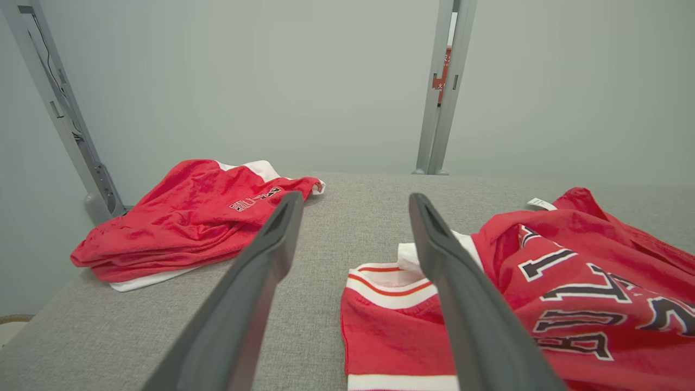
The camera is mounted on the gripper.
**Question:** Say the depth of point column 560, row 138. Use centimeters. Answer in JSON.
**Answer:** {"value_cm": 69.3}

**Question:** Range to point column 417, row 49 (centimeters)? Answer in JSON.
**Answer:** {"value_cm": 61.5}

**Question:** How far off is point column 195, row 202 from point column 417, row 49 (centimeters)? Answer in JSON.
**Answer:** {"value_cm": 57.1}

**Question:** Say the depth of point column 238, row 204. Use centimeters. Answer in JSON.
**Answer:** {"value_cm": 32.2}

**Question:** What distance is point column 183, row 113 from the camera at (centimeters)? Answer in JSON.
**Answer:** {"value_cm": 70.9}

